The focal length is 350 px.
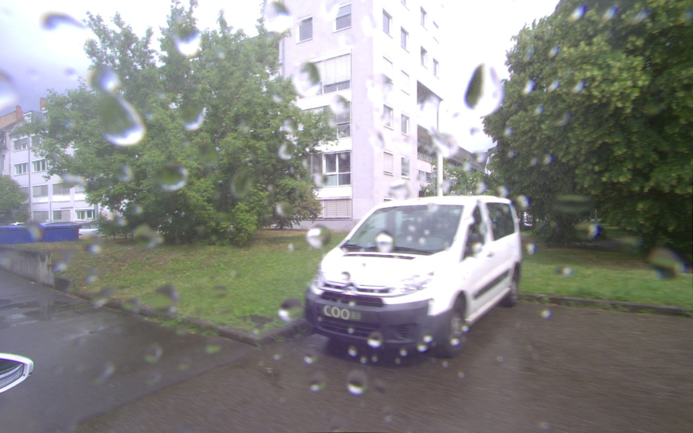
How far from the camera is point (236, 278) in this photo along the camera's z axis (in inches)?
313

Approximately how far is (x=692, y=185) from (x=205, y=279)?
12.0m

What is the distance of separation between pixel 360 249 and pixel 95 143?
11.1 meters

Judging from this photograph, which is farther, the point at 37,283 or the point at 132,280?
the point at 37,283

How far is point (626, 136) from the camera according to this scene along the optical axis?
10022 mm

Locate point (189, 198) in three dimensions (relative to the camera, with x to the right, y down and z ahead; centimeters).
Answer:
(-484, -72, 1091)

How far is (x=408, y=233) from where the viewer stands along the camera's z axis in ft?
19.7

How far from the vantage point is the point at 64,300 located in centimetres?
732

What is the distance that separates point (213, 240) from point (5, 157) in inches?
2297

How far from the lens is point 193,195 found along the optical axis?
9047 millimetres

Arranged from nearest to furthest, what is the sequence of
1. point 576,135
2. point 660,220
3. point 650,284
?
point 650,284 → point 660,220 → point 576,135

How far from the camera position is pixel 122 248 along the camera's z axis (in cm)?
1009

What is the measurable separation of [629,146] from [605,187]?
1216 mm

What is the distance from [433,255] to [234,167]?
30.8ft

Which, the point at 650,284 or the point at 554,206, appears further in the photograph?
the point at 554,206

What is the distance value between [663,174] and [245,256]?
37.3 feet

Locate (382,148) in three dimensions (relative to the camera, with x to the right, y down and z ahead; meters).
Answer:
(2.34, -4.71, 23.39)

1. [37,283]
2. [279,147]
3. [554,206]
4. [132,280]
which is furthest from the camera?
[554,206]

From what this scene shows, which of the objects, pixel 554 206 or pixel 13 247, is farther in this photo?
pixel 554 206

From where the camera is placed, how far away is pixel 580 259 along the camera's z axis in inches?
511

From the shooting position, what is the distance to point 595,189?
10.8 m

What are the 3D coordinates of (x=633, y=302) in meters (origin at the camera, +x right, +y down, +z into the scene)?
(4.87, 1.30, 6.01)

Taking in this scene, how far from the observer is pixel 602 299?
6278 millimetres
